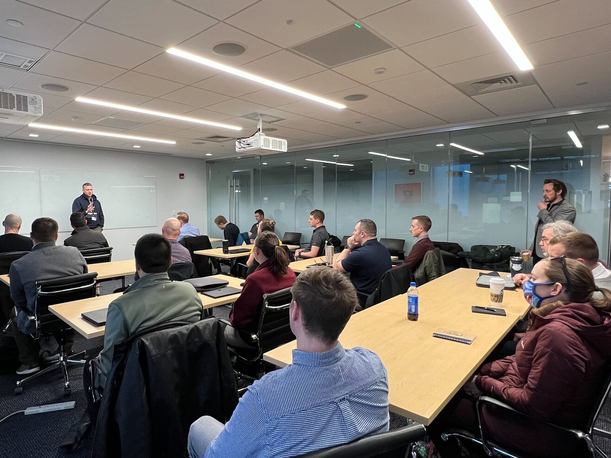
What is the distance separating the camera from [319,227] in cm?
633

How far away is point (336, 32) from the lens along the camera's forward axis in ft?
9.67

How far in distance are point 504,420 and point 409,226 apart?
618 centimetres

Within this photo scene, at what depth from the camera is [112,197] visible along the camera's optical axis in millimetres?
8518

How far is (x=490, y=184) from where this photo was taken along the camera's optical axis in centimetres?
685

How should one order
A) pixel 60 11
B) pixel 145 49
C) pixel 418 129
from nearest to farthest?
pixel 60 11 → pixel 145 49 → pixel 418 129

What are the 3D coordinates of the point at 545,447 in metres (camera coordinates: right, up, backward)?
(0.93, -0.86, -1.63)

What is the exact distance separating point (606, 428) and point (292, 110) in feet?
14.7

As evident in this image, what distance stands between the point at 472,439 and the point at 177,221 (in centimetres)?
311

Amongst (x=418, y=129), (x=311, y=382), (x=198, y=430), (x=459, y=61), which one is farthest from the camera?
(x=418, y=129)

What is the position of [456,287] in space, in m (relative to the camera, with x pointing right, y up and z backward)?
(1.28, -0.51, -3.50)

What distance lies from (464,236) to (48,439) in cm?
667

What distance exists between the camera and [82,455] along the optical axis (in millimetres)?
2127

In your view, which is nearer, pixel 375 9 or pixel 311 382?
pixel 311 382

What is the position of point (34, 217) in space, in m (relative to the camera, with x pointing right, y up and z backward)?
(-5.61, 0.24, -7.18)

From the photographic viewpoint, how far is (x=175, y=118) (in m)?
5.57

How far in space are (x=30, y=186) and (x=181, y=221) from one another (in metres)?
3.99

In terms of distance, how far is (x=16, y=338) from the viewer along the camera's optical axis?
9.86 ft

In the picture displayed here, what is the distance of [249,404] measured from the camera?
3.33ft

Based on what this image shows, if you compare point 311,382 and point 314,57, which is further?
point 314,57

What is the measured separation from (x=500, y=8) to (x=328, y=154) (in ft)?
20.1

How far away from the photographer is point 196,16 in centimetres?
255
